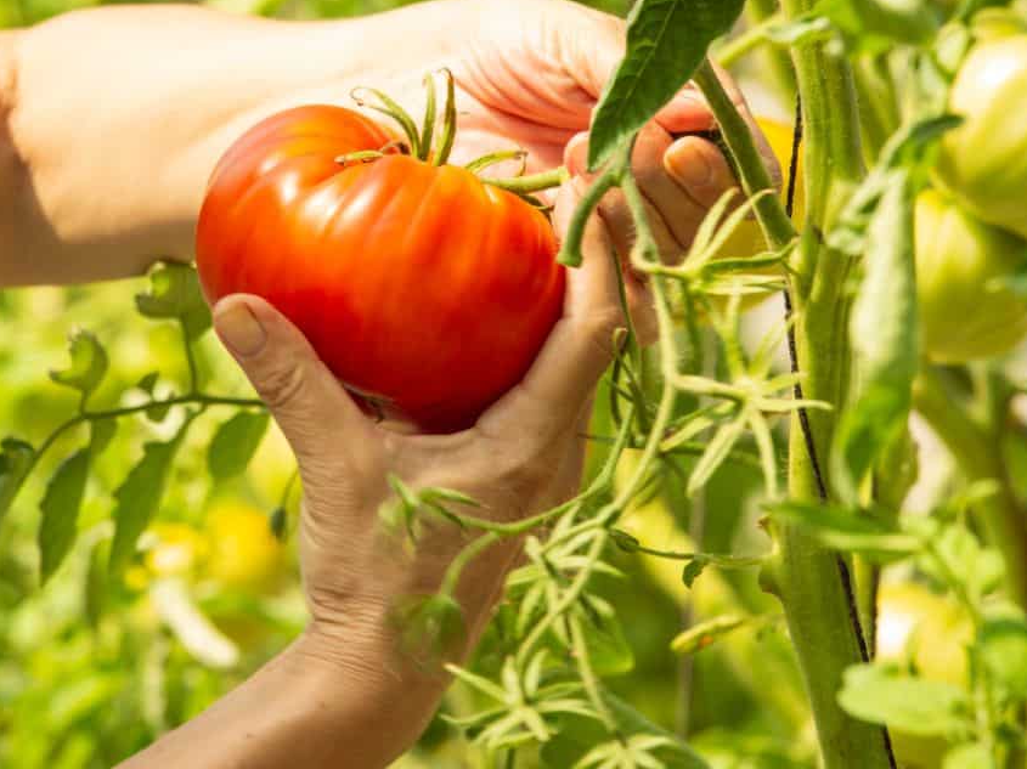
### Which is further into the scene, the spot at (734, 593) or the unripe green tomato at (1021, 131)?
spot at (734, 593)

### i need the depth for the blurred yellow fruit at (242, 548)
(Unit: centimetres) Leave out the unit.
133.9

### Measure how much further back the large red tomato at (383, 264) is relative to the spot at (675, 16). (Unit: centimetres) Leave out the unit.
14.4

### Quick one: the spot at (649, 88) nearer the lens than the spot at (349, 49)? Return a boolean.
true

### how far between the spot at (675, 16) and the blurred yellow fruit at (242, 548)
(Unit: centimetres) Leave out the unit.
76.9

### The unripe green tomato at (1021, 131) is how far from the large red tomato at (383, 264)? (Unit: centimetres) Leave out the unit.
18.9

